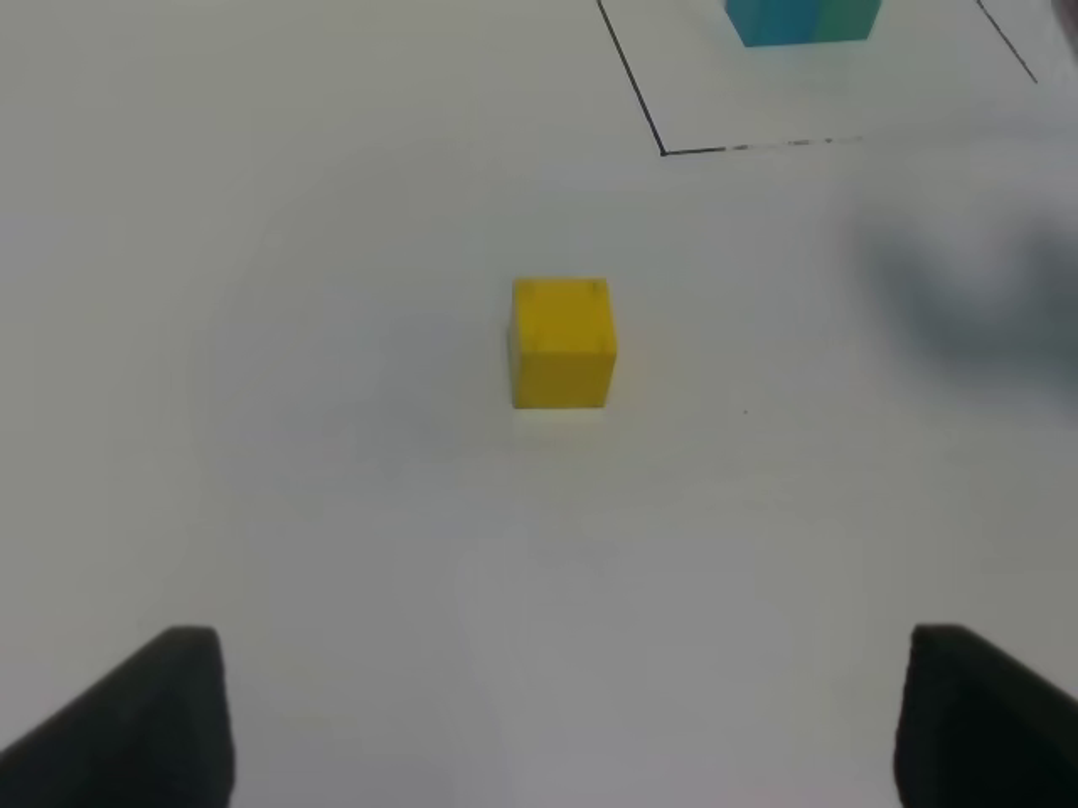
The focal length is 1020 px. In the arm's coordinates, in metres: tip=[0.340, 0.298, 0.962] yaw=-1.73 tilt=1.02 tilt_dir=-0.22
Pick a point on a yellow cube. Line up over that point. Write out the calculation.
Yellow cube: pixel (561, 342)
Where the gripper would land: below the picture
Gap right in the picture ≈ 0.021 m
Gap up in the picture ≈ 0.213 m
Picture right, in the arm's axes = (cos(yaw), sin(yaw)) = (cos(-1.73), sin(-1.73)) = (-0.159, -0.987)
Picture up, in the arm's axes = (-sin(yaw), cos(yaw)) = (0.987, -0.159)
Move = gap right * picture right + gap up * picture up = 0.021 * (-0.159, -0.987) + 0.213 * (0.987, -0.159) = (0.207, -0.055) m
Target = tip + move = (0.340, 0.298) + (0.207, -0.055) = (0.547, 0.243) m
Length of the move = sqrt(0.207^2 + (-0.055)^2) = 0.214 m
Lined up to begin with (within 0.02 m)? 0.214 >= 0.02, so no
